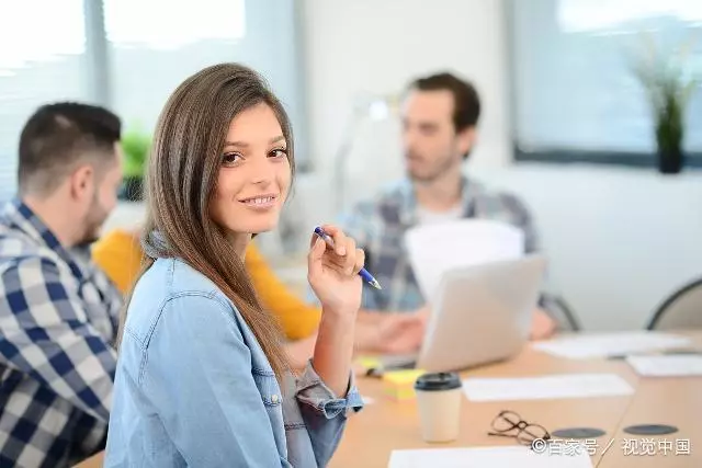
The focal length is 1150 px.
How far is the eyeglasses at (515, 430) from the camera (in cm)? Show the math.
Opposite edges: (491, 421), (550, 436)
Physical size ≈ 12.2 cm
Size in the image = √((550 − 491)² + (436 − 421)²) = 61 px
Depth = focal length × physical size ÷ size in the image = 1150 × 12.2 ÷ 61 = 230.0 cm
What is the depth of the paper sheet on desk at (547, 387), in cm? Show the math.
Opposite edges: (463, 390), (629, 383)
Physical size ≈ 38.5 cm
Size in the image = √((629 − 463)² + (390 − 383)²) = 166 px
Depth = focal length × physical size ÷ size in the image = 1150 × 38.5 ÷ 166 = 266.7 cm
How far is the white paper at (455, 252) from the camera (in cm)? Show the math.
Opposite edges: (417, 282), (521, 231)
Physical size ≈ 34.4 cm
Size in the image = √((521 − 417)² + (282 − 231)²) = 116 px
Depth = focal length × physical size ÷ size in the image = 1150 × 34.4 ÷ 116 = 341.0 cm
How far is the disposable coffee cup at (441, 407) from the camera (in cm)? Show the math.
Opposite edges: (439, 372), (438, 442)
Physical size ≈ 13.8 cm
Size in the image = √((439 − 438)² + (442 − 372)²) = 70 px
Depth = focal length × physical size ÷ size in the image = 1150 × 13.8 ÷ 70 = 226.7 cm
